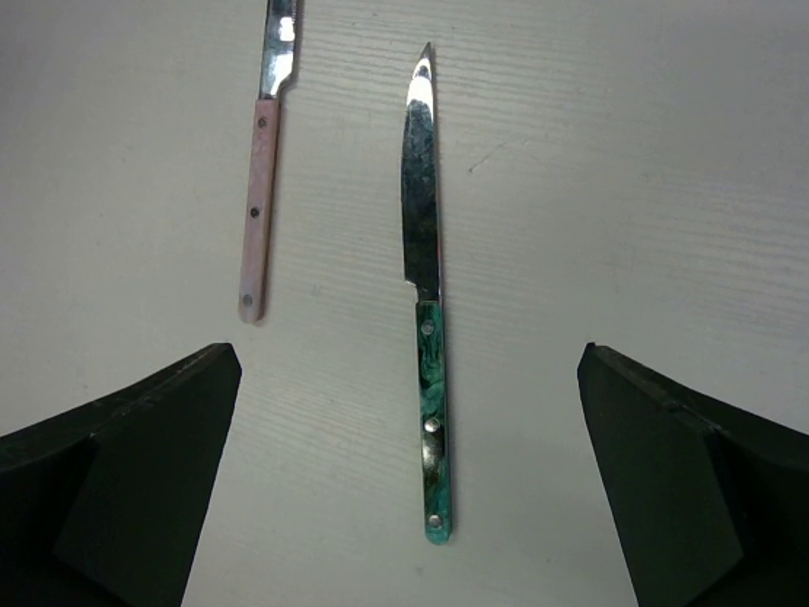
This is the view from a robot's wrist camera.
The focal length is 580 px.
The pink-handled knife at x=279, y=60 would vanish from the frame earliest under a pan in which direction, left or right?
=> Right.
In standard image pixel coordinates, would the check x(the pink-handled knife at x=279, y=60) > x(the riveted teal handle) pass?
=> No.
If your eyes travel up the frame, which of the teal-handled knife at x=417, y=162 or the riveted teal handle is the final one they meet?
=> The teal-handled knife.
